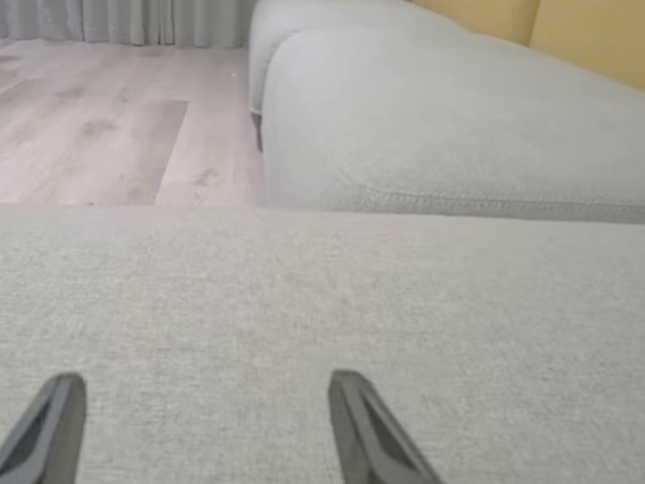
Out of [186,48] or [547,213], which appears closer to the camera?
[547,213]

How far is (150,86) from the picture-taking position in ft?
8.229

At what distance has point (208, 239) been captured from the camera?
356 millimetres

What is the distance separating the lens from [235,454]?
0.642 feet

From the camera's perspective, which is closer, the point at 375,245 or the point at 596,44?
the point at 375,245

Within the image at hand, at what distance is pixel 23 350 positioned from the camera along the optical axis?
23.3 centimetres

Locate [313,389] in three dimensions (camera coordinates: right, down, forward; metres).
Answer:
(-0.003, 0.055, 0.230)

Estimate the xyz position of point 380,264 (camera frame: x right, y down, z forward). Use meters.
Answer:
(0.029, 0.013, 0.335)

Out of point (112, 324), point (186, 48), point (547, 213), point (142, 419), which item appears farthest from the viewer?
point (186, 48)

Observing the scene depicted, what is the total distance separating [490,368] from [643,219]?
1.454 feet

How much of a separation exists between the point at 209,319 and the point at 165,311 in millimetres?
21

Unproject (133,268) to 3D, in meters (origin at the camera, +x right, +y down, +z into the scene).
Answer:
(-0.097, 0.013, 0.309)

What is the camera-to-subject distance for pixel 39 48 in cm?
315.5

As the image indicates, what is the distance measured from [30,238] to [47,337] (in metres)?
0.121

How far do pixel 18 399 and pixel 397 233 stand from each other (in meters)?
0.248

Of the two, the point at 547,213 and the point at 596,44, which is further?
the point at 596,44

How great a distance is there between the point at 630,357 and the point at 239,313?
0.163 metres

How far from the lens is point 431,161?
64.0 cm

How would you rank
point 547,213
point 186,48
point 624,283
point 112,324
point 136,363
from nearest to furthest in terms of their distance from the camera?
point 136,363 → point 112,324 → point 624,283 → point 547,213 → point 186,48

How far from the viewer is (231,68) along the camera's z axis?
2968mm

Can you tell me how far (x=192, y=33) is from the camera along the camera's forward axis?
3.508 m

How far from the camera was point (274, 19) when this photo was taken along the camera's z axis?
1910mm

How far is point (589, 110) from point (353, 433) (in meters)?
0.787
